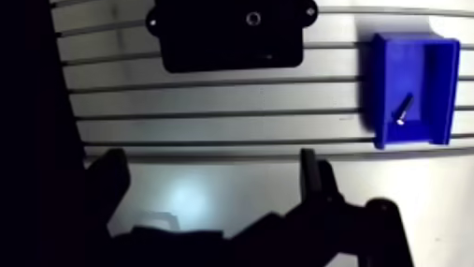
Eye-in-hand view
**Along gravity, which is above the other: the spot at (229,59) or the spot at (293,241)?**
The spot at (293,241)

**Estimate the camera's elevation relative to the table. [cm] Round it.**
49 cm

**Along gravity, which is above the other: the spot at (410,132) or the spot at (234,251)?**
The spot at (234,251)

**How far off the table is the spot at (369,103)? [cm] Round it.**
0 cm

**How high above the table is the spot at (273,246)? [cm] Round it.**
42 cm

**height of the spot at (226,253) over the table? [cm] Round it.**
42 cm

